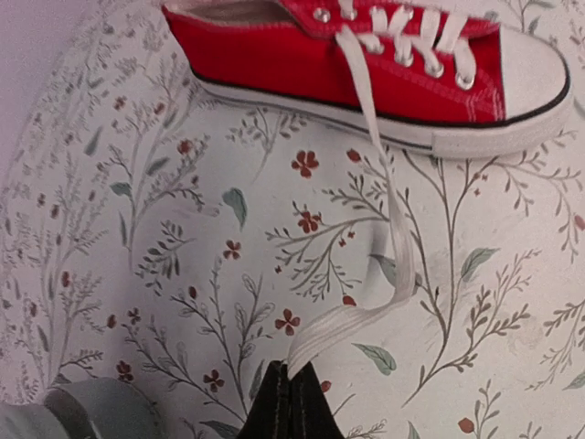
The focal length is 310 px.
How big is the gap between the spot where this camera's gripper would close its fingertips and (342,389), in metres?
0.07

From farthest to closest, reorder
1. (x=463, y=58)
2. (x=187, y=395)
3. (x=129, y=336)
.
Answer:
(x=129, y=336) > (x=187, y=395) > (x=463, y=58)

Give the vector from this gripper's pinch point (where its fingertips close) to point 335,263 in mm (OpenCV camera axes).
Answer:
(25, -26, 73)

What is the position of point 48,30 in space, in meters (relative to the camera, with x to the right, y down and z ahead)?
(-0.365, -0.280, 0.317)

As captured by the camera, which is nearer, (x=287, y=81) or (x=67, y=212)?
(x=287, y=81)

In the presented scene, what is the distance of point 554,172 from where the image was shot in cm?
13.9

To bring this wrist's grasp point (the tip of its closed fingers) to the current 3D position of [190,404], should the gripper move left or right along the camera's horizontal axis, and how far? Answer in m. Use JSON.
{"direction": "left", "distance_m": 0.065}

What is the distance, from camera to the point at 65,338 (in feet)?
0.70

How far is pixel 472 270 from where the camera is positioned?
0.14 metres

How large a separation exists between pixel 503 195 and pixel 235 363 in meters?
0.18

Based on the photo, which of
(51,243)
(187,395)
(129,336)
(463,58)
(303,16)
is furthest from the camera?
(51,243)

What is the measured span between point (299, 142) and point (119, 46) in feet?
0.88

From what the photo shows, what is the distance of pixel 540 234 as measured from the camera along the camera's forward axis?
0.445 feet

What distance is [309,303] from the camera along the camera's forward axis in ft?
0.54

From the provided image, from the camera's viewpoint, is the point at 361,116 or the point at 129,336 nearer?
the point at 361,116

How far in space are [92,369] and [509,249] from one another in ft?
1.00

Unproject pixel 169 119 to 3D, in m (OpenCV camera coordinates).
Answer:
(-0.095, -0.076, 0.228)

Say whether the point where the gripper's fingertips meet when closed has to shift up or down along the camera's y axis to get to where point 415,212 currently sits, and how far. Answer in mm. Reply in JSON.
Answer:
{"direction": "up", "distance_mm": 53}

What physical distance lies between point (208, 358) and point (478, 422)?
0.535ft

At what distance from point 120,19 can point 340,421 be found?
0.47 m

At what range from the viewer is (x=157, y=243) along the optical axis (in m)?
0.20

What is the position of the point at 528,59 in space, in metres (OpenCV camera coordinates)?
(0.124, -0.081, 0.115)

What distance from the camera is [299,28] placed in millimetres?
146

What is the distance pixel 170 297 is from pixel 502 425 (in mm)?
219

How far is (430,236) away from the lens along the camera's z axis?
0.15m

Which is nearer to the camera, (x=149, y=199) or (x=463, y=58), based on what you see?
(x=463, y=58)

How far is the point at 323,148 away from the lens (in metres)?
0.18
